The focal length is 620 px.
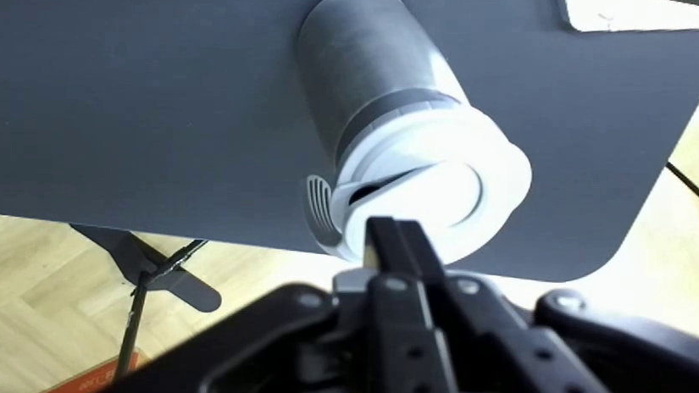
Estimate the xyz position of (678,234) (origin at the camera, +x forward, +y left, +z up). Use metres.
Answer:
(1.637, -0.807, -0.093)

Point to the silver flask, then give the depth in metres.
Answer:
[361, 48], 0.371 metres

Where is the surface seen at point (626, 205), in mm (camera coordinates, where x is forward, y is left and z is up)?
(619, -259, -8)

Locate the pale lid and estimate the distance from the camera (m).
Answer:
[456, 191], 0.297 m

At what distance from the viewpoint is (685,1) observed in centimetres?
50.5

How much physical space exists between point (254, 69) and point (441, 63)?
0.619 ft

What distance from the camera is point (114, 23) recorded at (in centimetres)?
46.2

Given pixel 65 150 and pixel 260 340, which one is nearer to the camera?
pixel 260 340

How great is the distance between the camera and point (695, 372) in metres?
0.11

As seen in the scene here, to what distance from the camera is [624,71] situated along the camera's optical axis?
0.55m

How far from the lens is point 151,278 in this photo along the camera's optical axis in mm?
1367

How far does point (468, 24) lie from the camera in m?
0.51

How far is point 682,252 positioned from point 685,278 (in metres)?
0.09

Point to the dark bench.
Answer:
(18, 60)

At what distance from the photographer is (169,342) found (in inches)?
63.59

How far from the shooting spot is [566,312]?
0.403 feet

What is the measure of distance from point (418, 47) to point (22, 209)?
0.38m

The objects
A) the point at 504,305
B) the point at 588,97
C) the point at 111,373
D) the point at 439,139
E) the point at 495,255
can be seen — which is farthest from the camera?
the point at 111,373

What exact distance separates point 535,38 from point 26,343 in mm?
1497

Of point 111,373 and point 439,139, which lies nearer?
point 439,139
